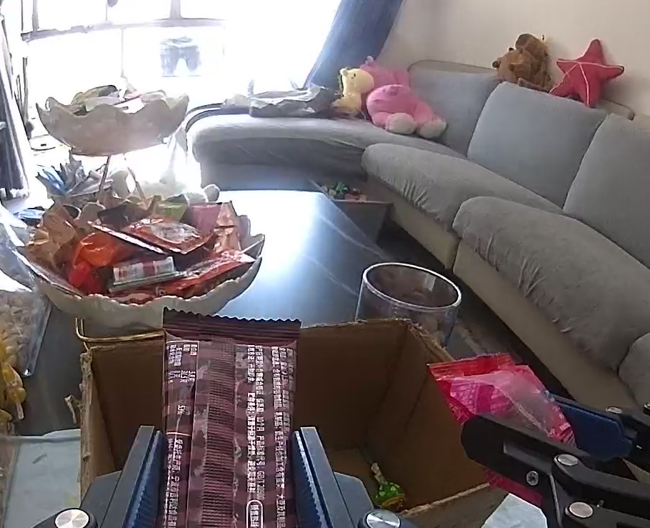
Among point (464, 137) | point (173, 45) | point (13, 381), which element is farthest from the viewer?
point (173, 45)

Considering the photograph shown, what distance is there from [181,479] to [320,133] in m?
1.881

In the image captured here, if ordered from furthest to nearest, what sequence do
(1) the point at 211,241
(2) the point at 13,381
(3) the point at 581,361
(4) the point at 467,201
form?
1. (4) the point at 467,201
2. (3) the point at 581,361
3. (1) the point at 211,241
4. (2) the point at 13,381

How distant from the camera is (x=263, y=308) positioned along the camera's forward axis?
23.03 inches

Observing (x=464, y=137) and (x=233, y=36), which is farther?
(x=233, y=36)

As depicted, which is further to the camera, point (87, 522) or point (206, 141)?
point (206, 141)

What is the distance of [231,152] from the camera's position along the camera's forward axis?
180.5 centimetres

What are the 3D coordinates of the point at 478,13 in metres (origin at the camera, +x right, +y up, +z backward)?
(0.992, 1.502, -2.230)

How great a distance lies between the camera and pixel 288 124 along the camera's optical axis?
188.4 centimetres

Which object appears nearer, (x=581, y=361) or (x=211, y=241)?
(x=211, y=241)

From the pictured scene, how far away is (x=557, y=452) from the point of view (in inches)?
4.64

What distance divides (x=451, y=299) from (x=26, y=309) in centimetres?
47.4

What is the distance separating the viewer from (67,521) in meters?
0.063

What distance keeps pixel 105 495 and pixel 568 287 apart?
1056mm

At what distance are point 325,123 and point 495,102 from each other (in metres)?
0.857

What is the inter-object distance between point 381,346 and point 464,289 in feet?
4.117

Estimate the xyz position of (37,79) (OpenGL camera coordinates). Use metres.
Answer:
(-2.465, 1.815, -3.140)

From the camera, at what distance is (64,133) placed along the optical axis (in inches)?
16.60

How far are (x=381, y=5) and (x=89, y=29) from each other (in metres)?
2.546

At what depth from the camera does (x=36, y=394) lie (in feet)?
1.220

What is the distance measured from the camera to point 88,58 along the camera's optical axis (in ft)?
10.793

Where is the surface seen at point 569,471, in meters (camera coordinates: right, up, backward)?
(0.076, -0.055, -0.105)

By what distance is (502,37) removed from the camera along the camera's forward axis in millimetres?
2109
